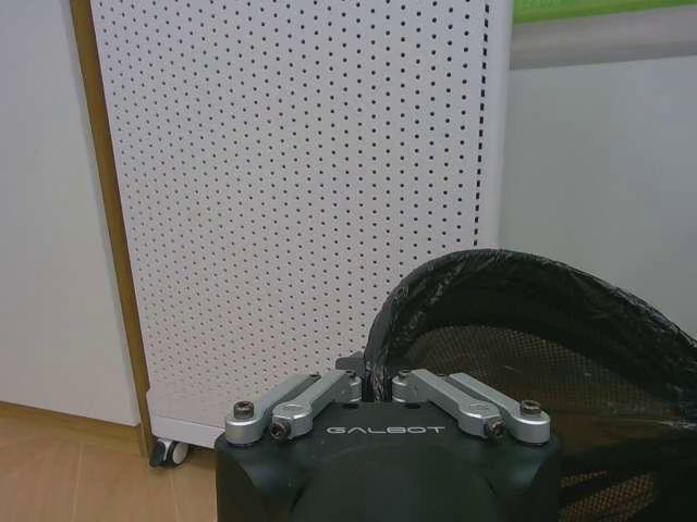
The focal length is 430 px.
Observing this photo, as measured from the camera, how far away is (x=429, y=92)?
0.540m

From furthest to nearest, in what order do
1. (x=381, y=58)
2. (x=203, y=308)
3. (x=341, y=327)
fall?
1. (x=203, y=308)
2. (x=341, y=327)
3. (x=381, y=58)

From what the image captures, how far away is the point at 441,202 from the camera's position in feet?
1.871

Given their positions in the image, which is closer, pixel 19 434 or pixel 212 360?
pixel 212 360

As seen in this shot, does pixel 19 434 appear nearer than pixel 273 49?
No

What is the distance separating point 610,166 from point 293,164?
1.960ft

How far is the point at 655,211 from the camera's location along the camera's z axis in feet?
2.609

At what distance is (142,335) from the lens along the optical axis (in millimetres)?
799

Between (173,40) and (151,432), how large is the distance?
2.327 feet

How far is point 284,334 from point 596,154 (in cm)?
65.8

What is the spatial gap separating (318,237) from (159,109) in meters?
0.316

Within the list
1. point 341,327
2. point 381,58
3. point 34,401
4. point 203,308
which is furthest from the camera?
point 34,401

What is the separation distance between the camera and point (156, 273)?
29.29 inches

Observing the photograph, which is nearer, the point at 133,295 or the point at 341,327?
the point at 341,327

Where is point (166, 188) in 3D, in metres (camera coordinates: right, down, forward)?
(-0.294, -0.127, 0.689)

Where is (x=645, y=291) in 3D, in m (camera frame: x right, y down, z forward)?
(0.582, 0.048, 0.837)

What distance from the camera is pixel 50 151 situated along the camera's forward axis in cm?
72.6

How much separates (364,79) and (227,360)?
0.503m

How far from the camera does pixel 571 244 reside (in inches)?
33.43

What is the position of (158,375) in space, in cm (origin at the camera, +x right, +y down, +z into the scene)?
(-35.7, 20.3, 80.5)

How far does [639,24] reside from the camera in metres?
0.728

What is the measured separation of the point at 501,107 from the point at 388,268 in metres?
0.255

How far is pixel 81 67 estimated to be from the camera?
67.3 centimetres
